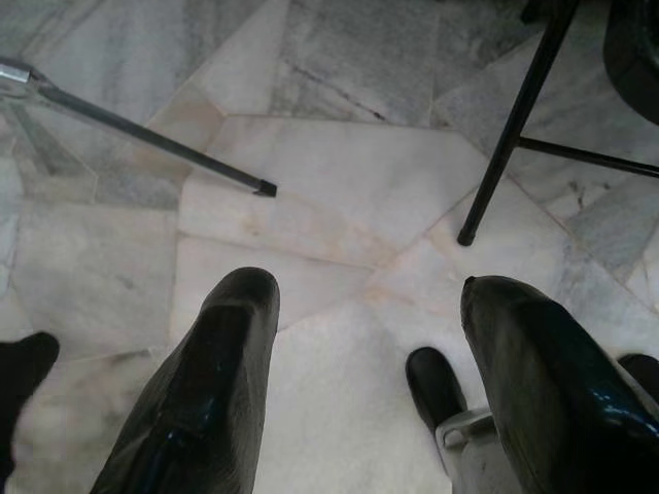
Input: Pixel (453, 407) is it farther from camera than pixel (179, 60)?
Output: nope
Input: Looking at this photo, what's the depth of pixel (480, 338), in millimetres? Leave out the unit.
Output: 94
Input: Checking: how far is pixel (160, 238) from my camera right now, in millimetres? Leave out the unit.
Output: 739
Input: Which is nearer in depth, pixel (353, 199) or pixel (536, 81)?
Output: pixel (536, 81)
